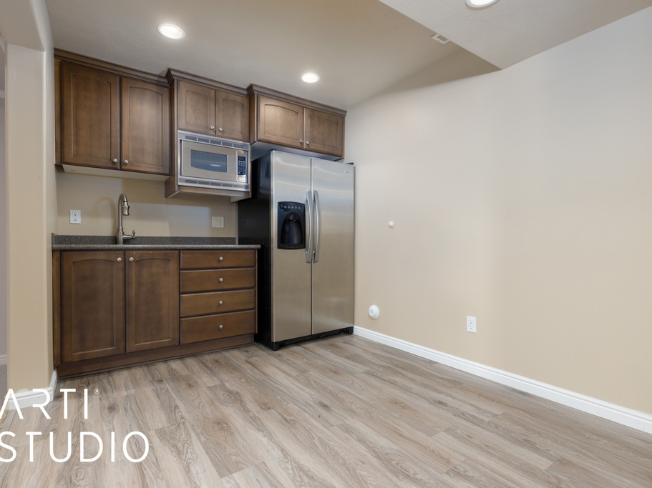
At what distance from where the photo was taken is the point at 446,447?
5.20 feet

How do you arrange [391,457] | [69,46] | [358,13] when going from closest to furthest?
[391,457] → [358,13] → [69,46]

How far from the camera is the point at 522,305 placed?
2211mm

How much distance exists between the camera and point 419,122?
2.91 m

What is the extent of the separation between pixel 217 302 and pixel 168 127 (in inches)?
59.6

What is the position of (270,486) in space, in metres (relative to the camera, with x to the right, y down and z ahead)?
(-0.21, 0.92, 1.35)

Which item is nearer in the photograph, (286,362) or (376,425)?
(376,425)

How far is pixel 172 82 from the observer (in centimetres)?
292

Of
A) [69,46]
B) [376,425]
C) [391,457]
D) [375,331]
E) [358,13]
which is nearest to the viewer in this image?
[391,457]

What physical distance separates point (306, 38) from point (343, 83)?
73cm

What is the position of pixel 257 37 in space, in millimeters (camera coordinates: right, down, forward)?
(-460, -1394, 2410)

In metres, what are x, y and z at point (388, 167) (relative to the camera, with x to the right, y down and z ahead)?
(0.57, -0.69, 3.19)

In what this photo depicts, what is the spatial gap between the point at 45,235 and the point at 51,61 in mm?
1149

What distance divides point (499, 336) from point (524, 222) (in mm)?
775

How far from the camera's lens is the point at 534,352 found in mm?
2145

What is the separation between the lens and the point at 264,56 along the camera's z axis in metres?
2.65

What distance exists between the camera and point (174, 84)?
290 cm

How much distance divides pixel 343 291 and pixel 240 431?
74.2 inches

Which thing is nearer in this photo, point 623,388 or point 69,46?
point 623,388

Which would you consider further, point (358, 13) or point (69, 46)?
point (69, 46)

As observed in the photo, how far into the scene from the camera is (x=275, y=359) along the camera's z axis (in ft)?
9.16

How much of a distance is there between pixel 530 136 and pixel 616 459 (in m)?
1.75

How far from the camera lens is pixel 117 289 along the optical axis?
2546 mm
